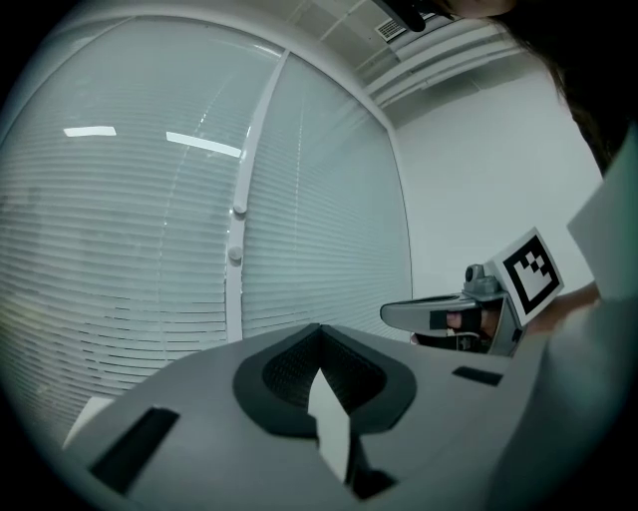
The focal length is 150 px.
Input: Length of the straight line joining the spot at (232, 302) and the spot at (364, 230) (millimeters)? Reply in plain English.
Output: Straight line: 564 millimeters.
Input: What's the depth to the spot at (419, 219) (millimeters)? Reply in plain English.
Output: 1063 millimeters.
Input: Measure how far the spot at (206, 157) and the spot at (327, 115) are from each other. Answer in millimeters. Reply in plain English.
Output: Just about 640 millimeters.
Input: What's the length of the vector from the spot at (419, 219) to the spot at (423, 133) (millimeters)? Reply in plain English.
Output: About 965 millimeters.
